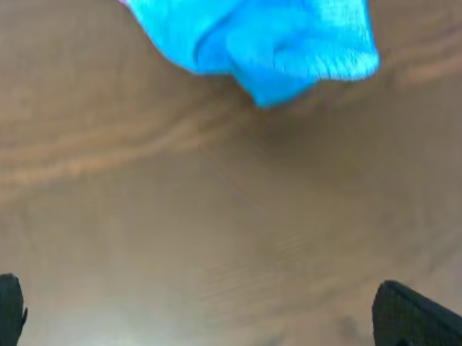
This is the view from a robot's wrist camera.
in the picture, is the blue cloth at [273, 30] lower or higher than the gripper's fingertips The blue cloth at [273, 30] is higher in the picture.
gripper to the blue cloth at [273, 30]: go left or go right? Right, that's it.
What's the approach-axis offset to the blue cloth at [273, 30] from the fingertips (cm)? Around 26 centimetres to go.
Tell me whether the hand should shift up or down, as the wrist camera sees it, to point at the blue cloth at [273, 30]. Direction: up.
